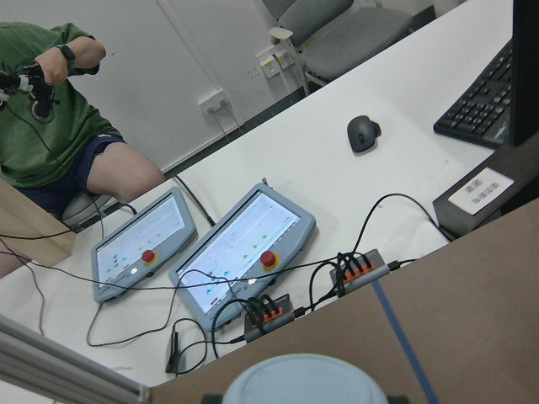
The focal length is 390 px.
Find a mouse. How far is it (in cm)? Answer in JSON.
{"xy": [364, 130], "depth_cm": 86.2}
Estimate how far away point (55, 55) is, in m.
1.105
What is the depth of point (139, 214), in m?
1.077
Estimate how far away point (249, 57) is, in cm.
225.1
